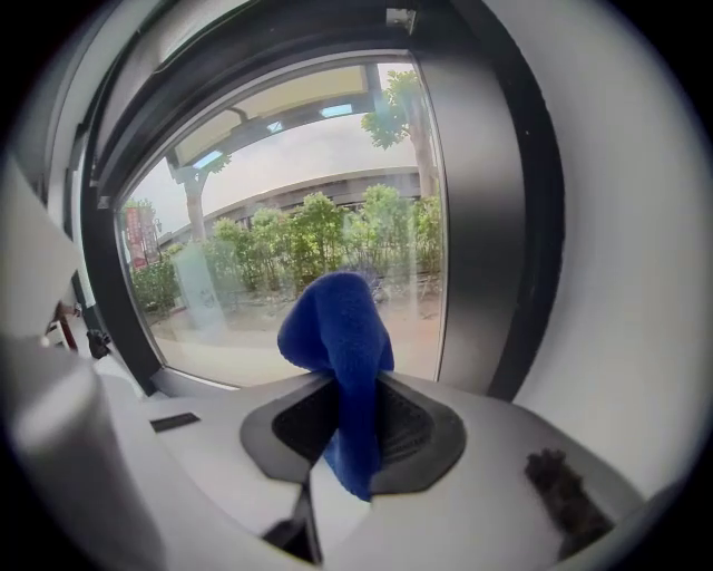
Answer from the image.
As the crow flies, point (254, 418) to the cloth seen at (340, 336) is 59 millimetres.
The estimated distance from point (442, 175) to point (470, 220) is 66 millimetres.
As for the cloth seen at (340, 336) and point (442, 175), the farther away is point (442, 175).
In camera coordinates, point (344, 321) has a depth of 96 millimetres.
